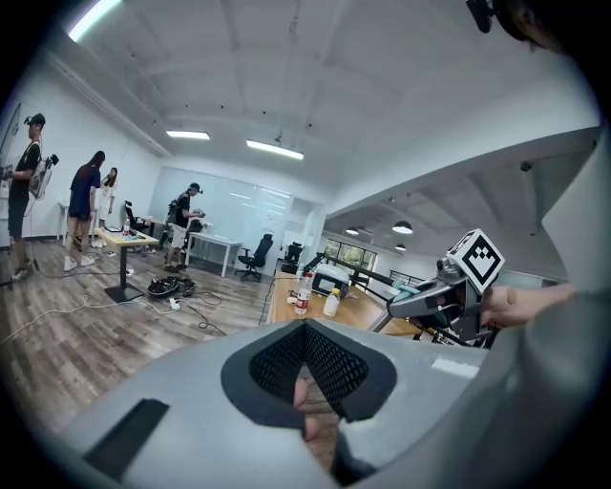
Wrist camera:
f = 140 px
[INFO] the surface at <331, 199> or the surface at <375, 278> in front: The surface at <375, 278>.
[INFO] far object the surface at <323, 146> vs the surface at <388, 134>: The surface at <323, 146>.
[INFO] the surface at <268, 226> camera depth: 3.94 metres.
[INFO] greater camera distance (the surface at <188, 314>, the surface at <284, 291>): The surface at <188, 314>.
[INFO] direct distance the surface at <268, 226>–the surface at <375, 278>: 3.09 metres.
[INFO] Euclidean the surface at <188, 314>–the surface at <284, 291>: 1.34 metres.
